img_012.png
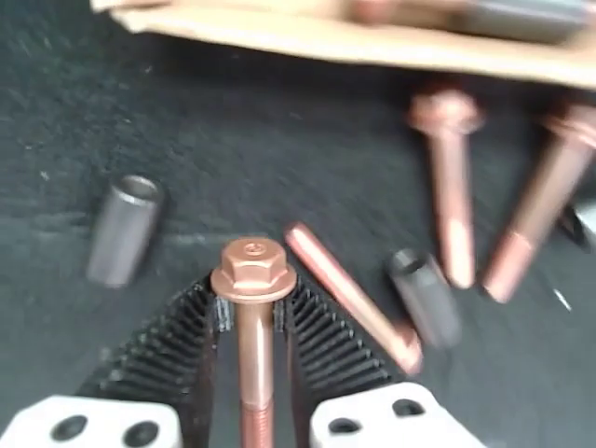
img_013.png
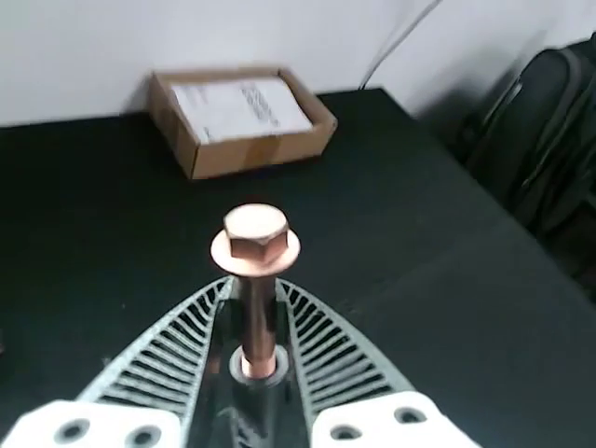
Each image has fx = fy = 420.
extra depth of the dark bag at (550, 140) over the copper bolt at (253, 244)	24.9in
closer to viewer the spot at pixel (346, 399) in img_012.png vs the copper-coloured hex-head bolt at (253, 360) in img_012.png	the spot at pixel (346, 399) in img_012.png
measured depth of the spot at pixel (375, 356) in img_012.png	3.6in
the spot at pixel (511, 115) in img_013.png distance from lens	29.4in
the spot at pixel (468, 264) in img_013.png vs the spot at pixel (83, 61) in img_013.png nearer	the spot at pixel (83, 61) in img_013.png
